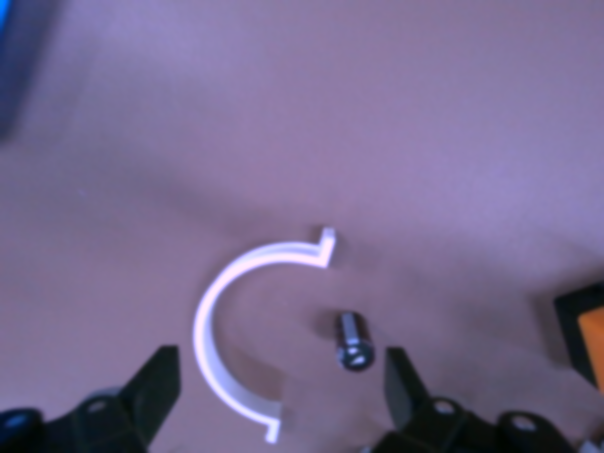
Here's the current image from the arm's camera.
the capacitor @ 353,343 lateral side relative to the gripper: right
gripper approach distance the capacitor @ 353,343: 10.3 cm
